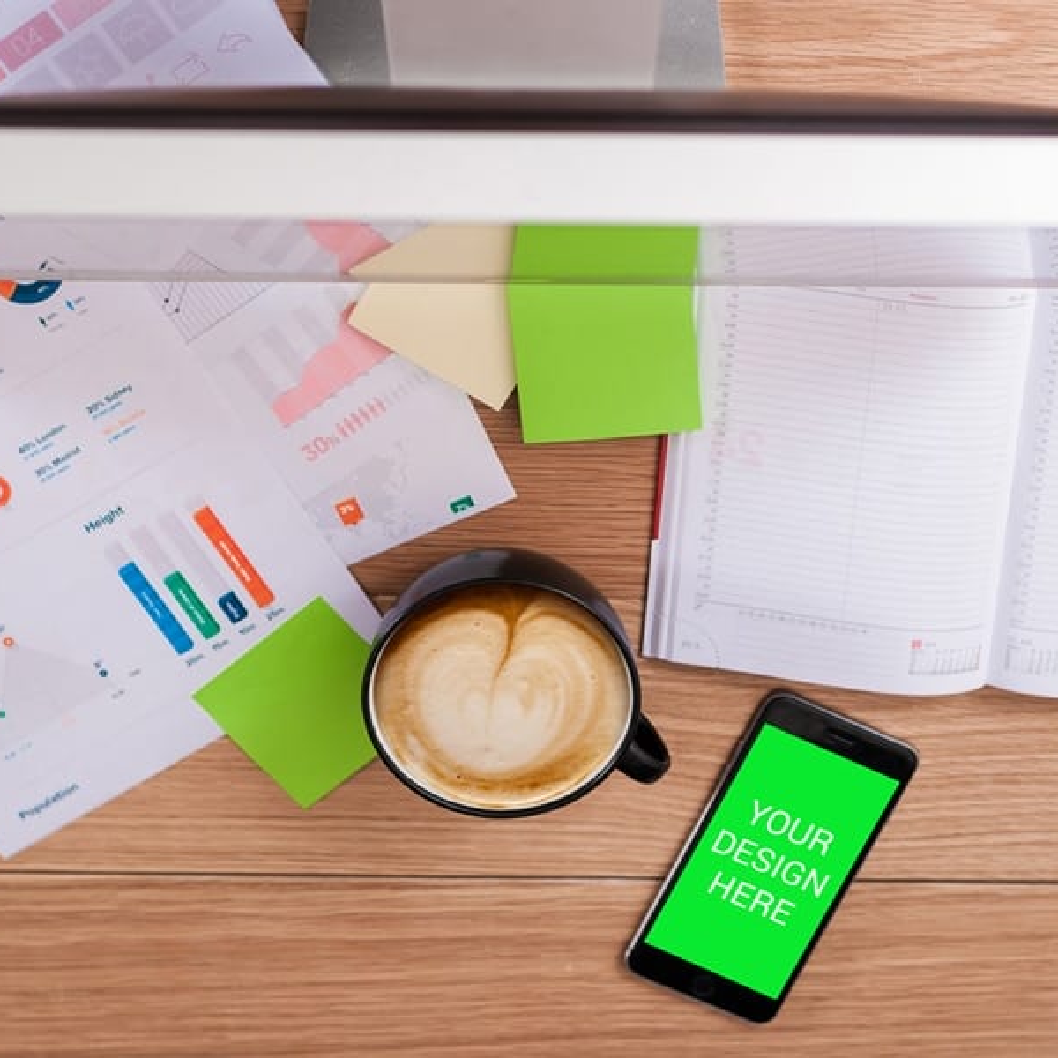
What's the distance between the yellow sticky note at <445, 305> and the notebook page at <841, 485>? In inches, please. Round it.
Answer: 7
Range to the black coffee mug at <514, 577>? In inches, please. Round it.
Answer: 29
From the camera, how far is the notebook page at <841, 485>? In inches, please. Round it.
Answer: 31
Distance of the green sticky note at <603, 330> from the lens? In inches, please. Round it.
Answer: 30
